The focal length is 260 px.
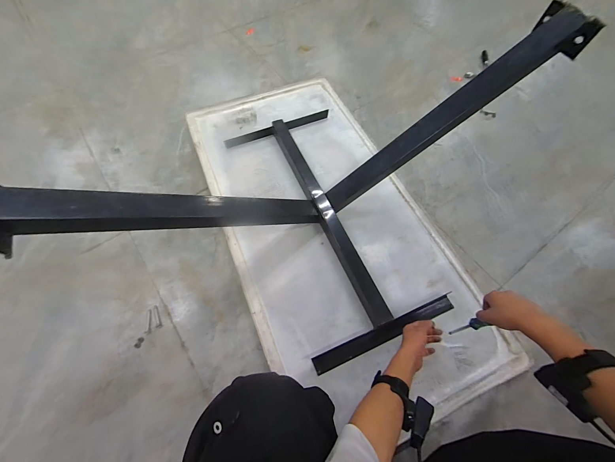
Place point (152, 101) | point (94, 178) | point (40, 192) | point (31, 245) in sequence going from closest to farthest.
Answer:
point (40, 192) < point (31, 245) < point (94, 178) < point (152, 101)

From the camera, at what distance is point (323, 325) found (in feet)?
2.227

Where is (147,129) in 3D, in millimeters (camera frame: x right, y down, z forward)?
(-615, -388, 1006)

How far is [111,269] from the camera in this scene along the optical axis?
0.762 meters

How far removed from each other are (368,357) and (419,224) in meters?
0.422

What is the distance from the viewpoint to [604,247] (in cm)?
85.4

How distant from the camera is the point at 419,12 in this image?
142.8 cm

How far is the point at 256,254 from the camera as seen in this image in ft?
2.467

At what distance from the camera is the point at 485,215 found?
0.863 metres

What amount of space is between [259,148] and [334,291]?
1.855ft

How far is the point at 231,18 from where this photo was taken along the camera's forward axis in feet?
4.444

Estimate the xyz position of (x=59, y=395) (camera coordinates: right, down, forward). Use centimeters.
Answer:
(-59.0, 39.1, 62.3)

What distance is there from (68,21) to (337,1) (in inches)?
53.99

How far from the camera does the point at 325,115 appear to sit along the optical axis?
997 millimetres

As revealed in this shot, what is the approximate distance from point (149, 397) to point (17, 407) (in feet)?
0.989

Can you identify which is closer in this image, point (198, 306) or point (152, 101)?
point (198, 306)

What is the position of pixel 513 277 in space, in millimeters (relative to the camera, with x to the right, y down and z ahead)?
(604, 136, 768)

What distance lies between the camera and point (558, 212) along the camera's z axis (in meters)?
0.891

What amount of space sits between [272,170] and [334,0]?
1187mm

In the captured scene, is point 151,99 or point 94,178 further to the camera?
point 151,99

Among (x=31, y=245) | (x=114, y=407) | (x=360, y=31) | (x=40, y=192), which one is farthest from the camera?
(x=360, y=31)

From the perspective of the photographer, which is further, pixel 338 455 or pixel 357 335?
pixel 357 335

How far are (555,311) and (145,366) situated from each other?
44.18 inches
